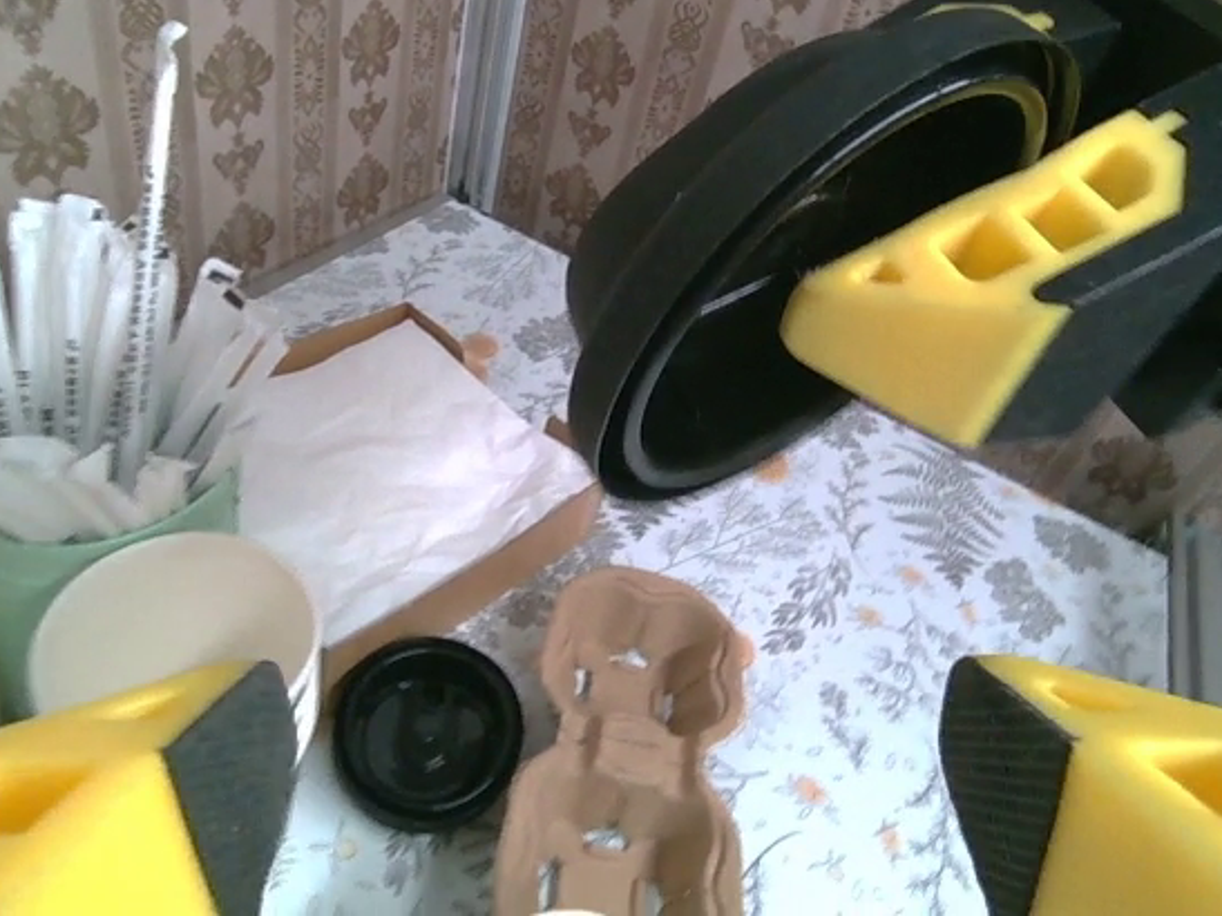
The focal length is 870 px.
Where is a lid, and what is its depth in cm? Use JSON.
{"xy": [425, 713], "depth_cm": 42.9}
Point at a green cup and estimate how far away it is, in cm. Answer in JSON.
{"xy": [14, 579], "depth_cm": 30.9}
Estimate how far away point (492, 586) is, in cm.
49.8
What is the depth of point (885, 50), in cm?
10.9
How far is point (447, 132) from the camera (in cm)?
88.1
